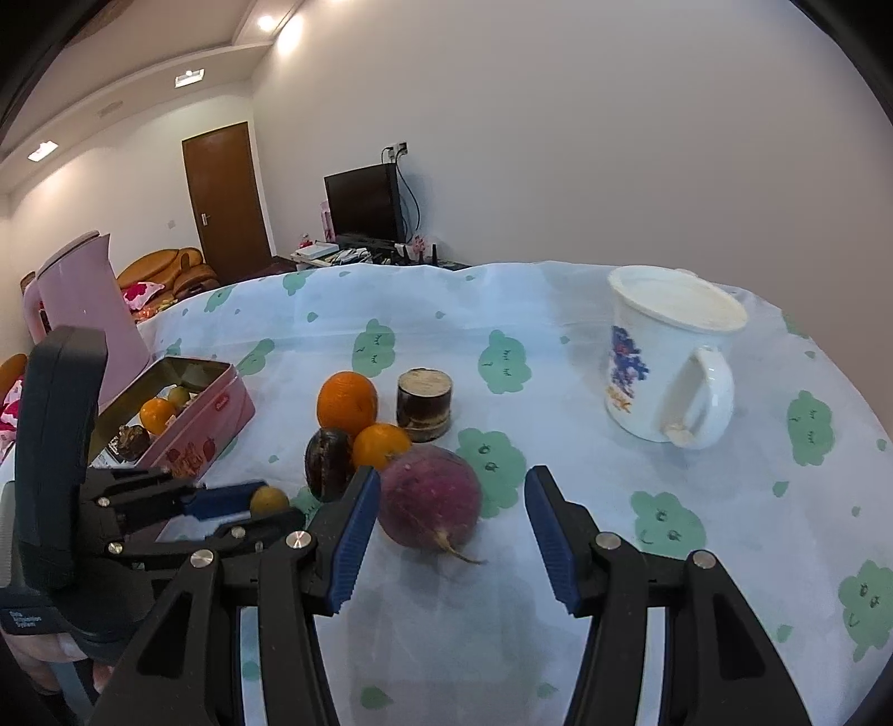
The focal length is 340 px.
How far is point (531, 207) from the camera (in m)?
1.179
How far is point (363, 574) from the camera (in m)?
0.150
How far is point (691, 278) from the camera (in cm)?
19.5
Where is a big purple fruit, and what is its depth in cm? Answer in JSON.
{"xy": [430, 496], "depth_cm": 13.9}
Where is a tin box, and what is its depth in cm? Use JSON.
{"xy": [194, 424], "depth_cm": 19.9}
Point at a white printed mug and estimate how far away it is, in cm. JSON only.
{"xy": [666, 359], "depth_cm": 16.5}
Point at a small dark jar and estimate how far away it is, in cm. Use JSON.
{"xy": [425, 404], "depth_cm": 20.8}
